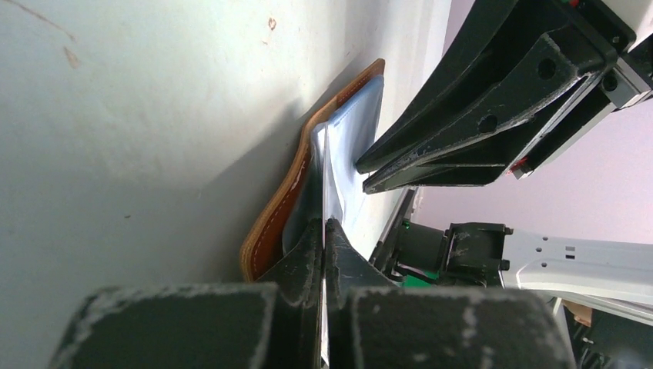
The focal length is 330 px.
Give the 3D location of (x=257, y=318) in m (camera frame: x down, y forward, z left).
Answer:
(0.013, 0.031, 0.007)

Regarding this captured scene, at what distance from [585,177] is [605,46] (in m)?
0.627

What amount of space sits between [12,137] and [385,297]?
2.48 inches

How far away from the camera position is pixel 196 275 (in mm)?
103

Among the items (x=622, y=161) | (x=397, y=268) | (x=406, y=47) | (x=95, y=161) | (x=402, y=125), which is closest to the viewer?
(x=95, y=161)

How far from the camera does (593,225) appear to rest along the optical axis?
645 mm

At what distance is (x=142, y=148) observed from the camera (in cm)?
7.5

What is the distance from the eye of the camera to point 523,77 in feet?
0.440

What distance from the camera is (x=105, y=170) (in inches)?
2.68

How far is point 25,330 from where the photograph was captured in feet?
0.201

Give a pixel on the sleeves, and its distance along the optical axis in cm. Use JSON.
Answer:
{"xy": [346, 146], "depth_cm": 18.1}

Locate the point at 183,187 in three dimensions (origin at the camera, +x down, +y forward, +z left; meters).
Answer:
(0.001, 0.089, 0.039)

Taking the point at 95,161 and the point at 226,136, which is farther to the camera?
the point at 226,136

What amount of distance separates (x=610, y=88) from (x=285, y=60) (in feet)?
0.412

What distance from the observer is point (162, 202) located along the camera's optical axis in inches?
3.31

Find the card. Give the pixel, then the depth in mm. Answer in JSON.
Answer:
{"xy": [326, 177], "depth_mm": 162}

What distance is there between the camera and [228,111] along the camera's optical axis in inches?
3.90

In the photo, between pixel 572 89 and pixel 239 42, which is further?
pixel 572 89

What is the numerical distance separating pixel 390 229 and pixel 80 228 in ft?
1.336
